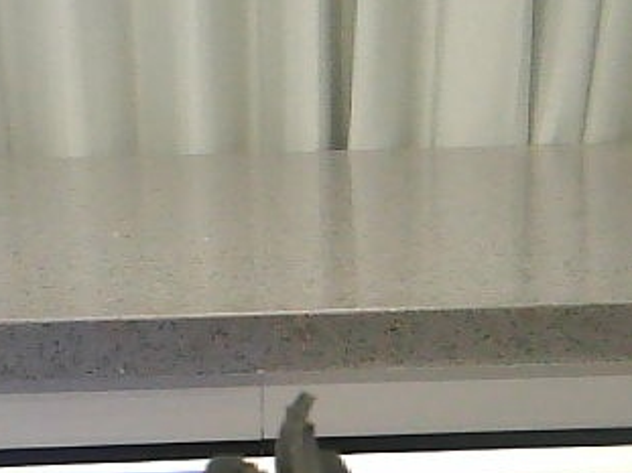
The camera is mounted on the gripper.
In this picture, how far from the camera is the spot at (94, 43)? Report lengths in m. Roughly 1.133 metres from the viewpoint.
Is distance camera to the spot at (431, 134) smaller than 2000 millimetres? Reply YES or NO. YES
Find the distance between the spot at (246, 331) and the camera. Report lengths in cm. The spot at (246, 331) sits about 60.2 centimetres away.
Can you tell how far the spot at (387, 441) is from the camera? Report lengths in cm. Around 63.3 centimetres.
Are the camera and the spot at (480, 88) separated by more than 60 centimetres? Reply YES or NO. YES
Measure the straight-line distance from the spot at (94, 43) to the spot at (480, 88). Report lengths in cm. Looks like 44.2 centimetres.
